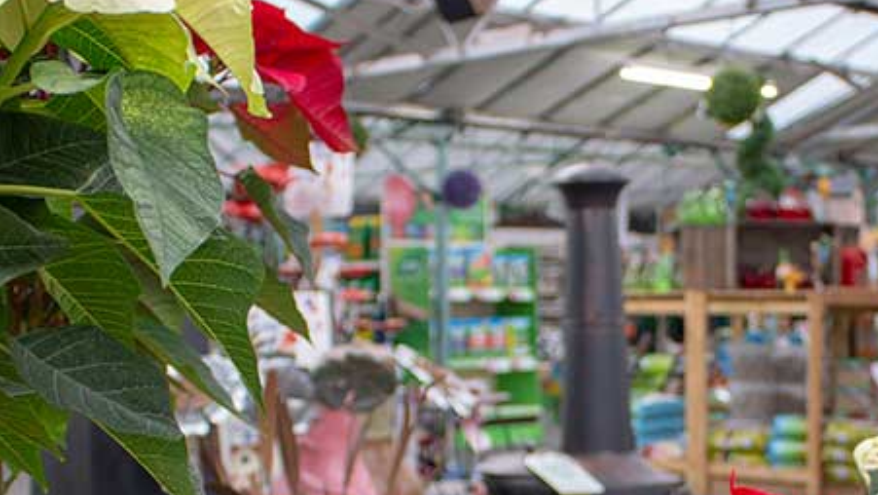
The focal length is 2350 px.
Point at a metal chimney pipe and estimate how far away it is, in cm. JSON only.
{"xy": [594, 312], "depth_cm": 479.7}
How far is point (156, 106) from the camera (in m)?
1.634
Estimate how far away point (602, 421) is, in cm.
481.6
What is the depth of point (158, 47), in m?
1.688
